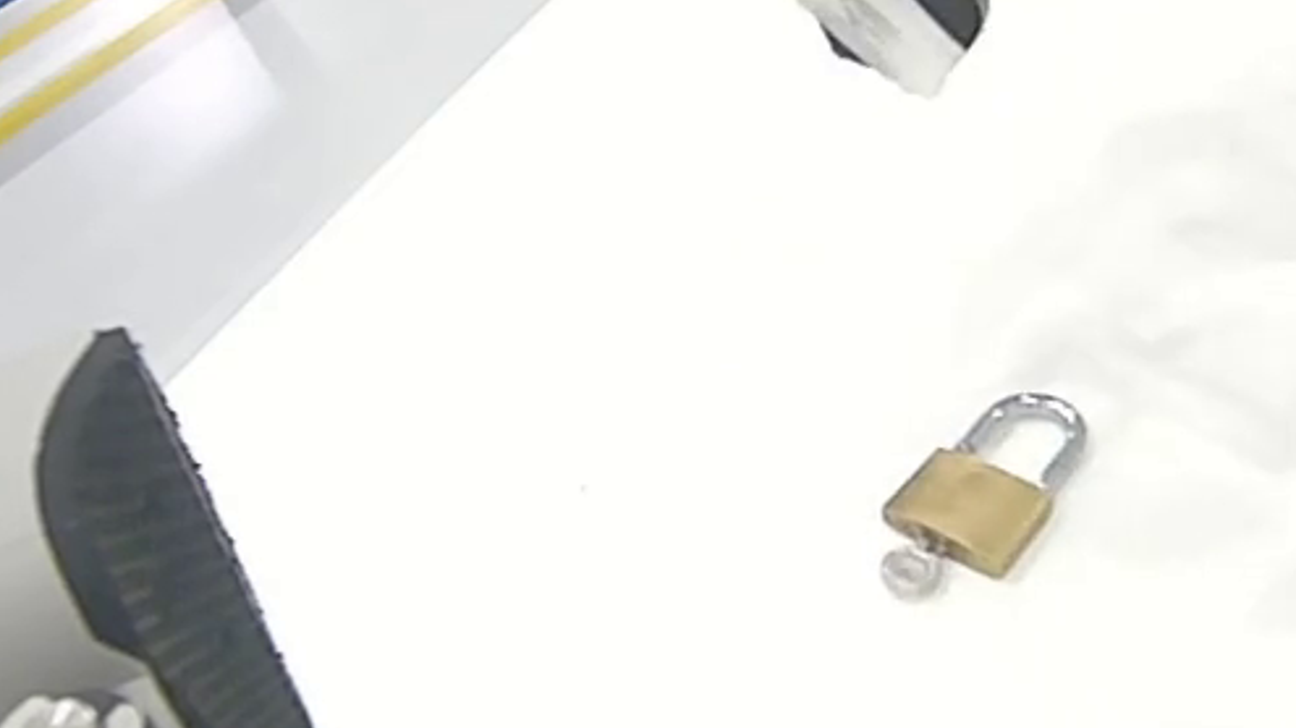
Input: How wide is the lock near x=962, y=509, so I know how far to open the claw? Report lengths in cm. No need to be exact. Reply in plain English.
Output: In reality, the lock near x=962, y=509 is 4 centimeters wide.
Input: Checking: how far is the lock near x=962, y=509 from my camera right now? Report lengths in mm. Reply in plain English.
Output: Along the camera's viewing axis, the lock near x=962, y=509 is 396 millimeters out.
